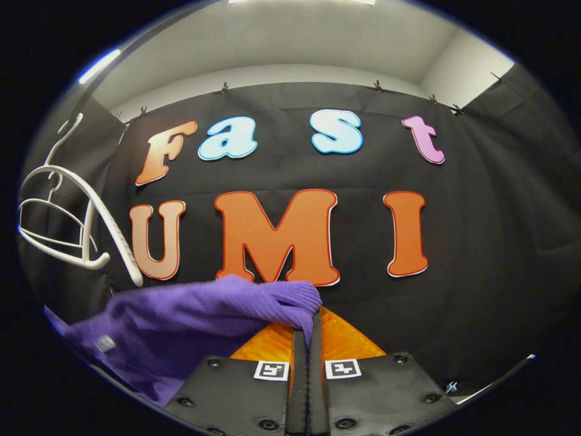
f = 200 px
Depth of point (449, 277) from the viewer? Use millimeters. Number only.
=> 531
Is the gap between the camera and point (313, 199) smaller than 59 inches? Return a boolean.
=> true
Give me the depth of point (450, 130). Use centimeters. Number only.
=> 71.5
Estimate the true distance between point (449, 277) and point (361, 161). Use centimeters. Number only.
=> 61.3
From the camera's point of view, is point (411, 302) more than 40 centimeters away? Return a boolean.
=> true
